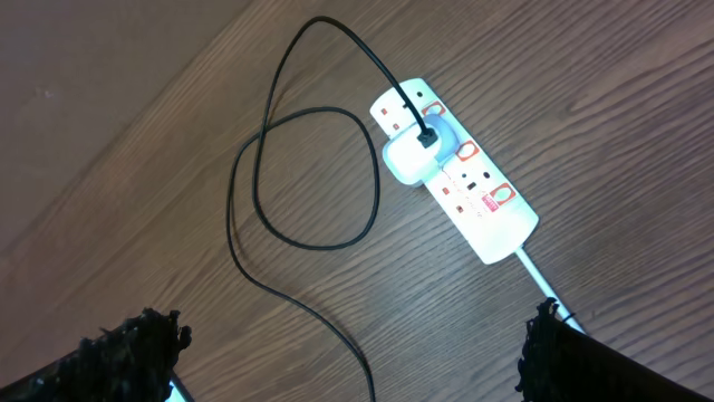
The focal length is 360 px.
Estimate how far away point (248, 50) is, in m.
0.497
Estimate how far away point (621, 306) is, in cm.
31.7
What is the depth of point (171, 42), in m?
0.496
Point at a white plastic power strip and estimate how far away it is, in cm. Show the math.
Position in the image: (489, 211)
Endpoints: (382, 95), (567, 315)
Apparent size = √((567 − 382)² + (315 − 95)²) = 287 px
Real size ≈ 28.1 cm
Distance from the camera = focal length × real size / apparent size = 360 × 28.1 / 287 = 35.2 cm
